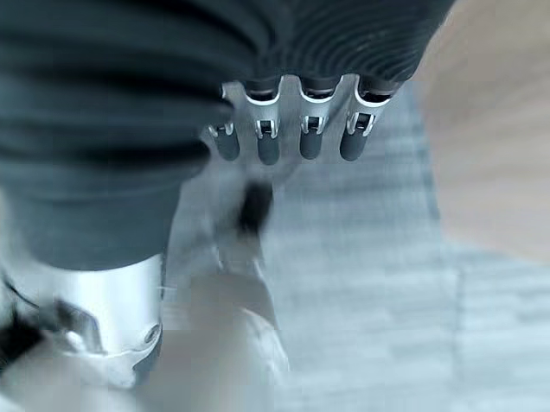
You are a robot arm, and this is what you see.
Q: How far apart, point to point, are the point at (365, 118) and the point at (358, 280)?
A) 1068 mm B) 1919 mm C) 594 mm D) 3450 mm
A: C
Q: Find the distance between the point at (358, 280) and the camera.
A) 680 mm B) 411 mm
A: A
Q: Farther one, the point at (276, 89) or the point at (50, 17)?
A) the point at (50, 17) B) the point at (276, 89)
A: B
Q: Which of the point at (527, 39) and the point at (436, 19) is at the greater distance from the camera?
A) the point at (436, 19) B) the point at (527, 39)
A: B
